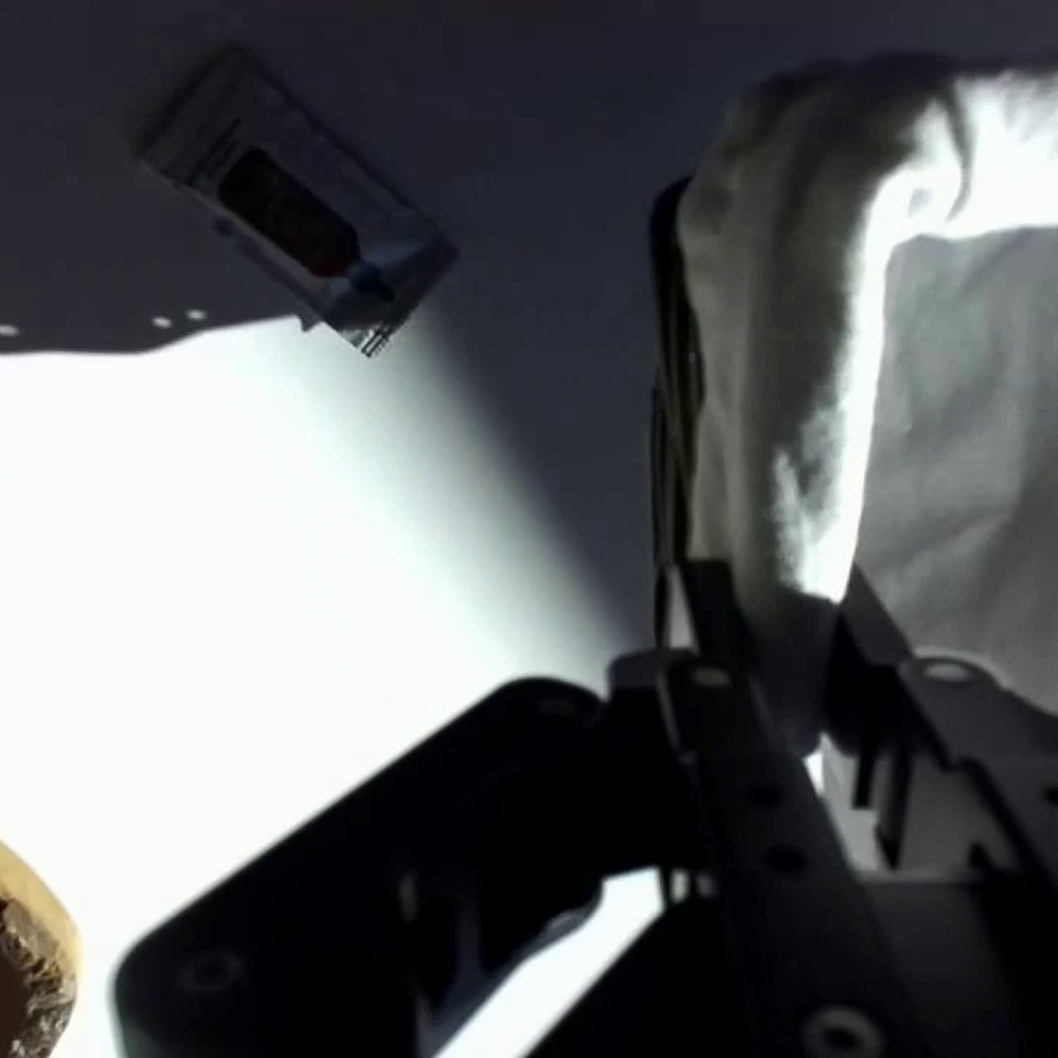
**Judging by the image, how wide do you think the small packet is, in cm? Digits only.**
3.6

**In the real world, how long is the small packet, in cm? Digits only.**
7.6

